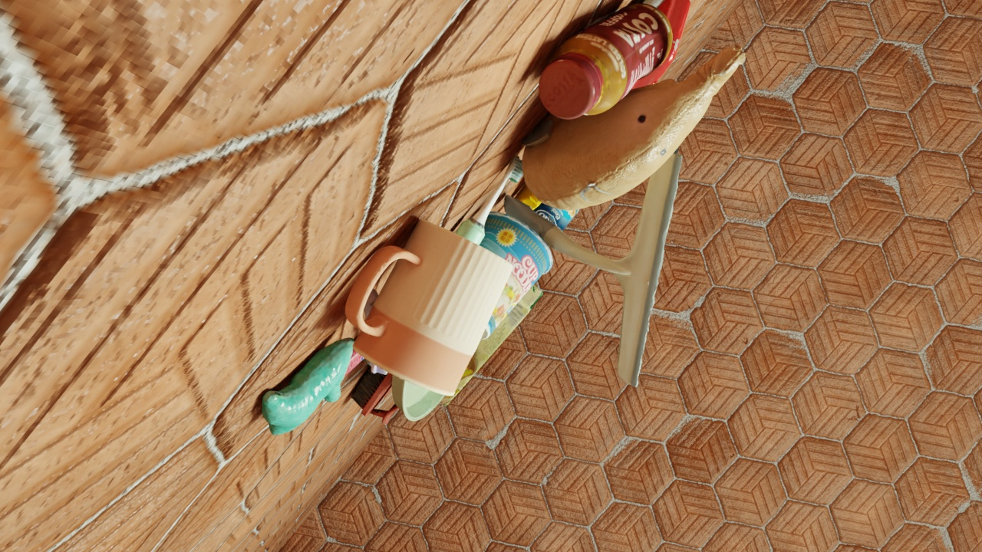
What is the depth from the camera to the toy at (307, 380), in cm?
54.5
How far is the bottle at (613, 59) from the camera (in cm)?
52.7
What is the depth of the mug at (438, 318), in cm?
50.6
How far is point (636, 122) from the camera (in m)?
0.562
